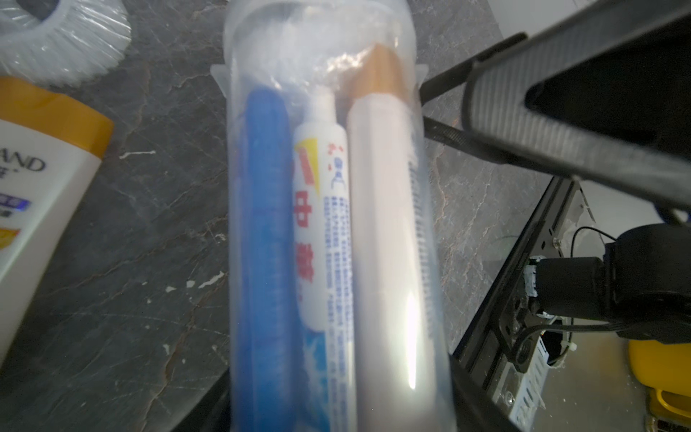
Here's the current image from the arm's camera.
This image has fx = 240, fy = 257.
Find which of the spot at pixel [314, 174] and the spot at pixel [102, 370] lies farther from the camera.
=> I think the spot at pixel [102, 370].
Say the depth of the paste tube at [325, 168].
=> Roughly 6.5cm from the viewpoint.
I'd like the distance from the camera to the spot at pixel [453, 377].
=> Close to 7.3cm.
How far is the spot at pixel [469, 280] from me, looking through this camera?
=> That's 25.3cm.
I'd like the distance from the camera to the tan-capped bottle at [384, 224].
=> Maybe 6.4cm.
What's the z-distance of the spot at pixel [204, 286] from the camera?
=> The spot at pixel [204, 286] sits about 13.4cm away.
